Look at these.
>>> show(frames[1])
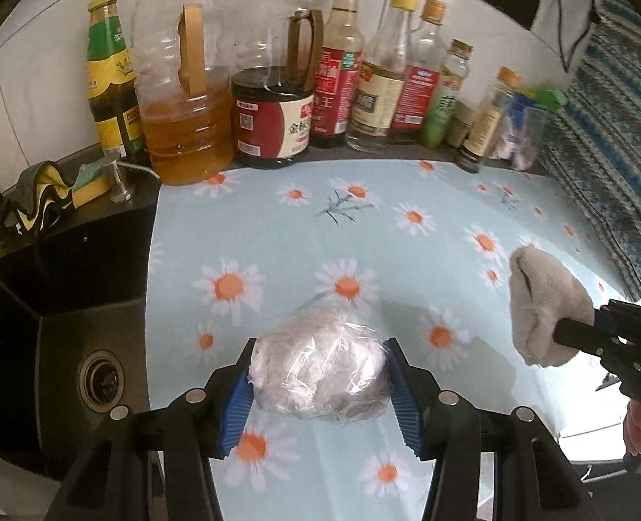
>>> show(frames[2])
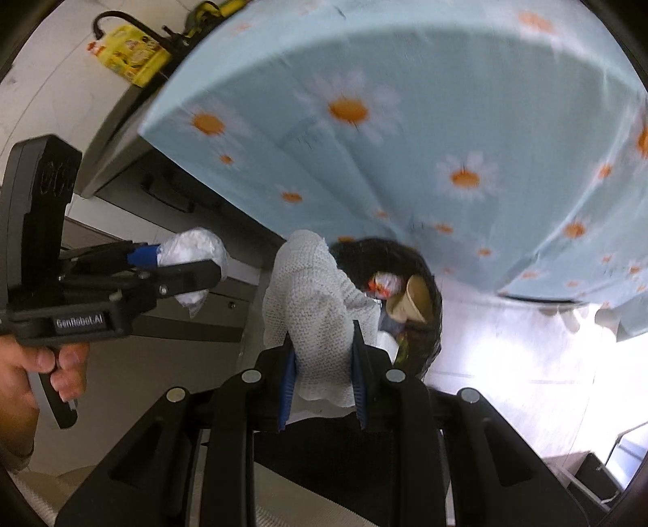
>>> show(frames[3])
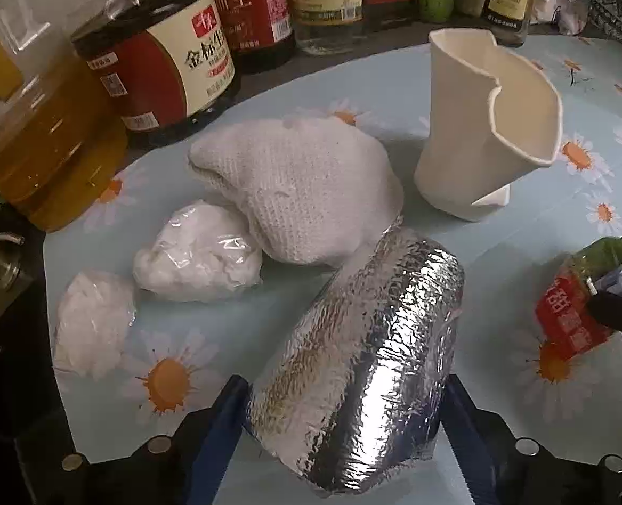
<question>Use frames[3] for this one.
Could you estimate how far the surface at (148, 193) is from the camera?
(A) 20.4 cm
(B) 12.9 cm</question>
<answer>A</answer>
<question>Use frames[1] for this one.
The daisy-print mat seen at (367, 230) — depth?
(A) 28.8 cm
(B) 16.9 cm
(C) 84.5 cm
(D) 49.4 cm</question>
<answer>A</answer>
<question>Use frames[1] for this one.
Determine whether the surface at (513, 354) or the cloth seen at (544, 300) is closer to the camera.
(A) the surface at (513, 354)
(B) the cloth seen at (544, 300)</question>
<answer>B</answer>
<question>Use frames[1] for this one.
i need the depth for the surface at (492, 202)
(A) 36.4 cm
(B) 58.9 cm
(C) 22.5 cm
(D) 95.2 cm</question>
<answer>A</answer>
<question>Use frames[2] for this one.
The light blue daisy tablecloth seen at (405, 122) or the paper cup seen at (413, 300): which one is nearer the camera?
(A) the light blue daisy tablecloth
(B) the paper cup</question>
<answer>A</answer>
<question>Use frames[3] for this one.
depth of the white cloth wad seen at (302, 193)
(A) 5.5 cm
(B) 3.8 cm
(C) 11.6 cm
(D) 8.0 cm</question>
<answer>C</answer>
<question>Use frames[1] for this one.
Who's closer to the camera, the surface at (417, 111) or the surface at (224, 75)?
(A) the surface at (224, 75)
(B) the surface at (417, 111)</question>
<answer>A</answer>
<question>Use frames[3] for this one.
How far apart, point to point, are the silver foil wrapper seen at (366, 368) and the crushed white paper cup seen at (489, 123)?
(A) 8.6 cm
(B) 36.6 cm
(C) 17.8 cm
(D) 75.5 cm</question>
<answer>A</answer>
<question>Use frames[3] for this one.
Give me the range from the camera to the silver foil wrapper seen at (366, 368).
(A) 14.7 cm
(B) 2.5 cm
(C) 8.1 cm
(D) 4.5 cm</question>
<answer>C</answer>
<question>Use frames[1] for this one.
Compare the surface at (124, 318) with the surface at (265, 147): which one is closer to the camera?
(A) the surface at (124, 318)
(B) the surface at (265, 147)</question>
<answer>B</answer>
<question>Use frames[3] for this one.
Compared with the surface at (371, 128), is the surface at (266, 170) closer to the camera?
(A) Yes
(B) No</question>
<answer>A</answer>
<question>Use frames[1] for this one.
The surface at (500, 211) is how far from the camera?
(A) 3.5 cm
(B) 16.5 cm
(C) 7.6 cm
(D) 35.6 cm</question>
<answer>D</answer>
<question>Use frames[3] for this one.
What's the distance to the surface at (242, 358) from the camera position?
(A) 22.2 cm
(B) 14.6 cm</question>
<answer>B</answer>
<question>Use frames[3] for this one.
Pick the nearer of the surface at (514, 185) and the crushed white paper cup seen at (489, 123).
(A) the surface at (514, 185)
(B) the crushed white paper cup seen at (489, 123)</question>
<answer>B</answer>
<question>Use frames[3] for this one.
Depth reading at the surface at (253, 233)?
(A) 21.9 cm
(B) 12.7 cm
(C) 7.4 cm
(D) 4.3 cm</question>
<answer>B</answer>
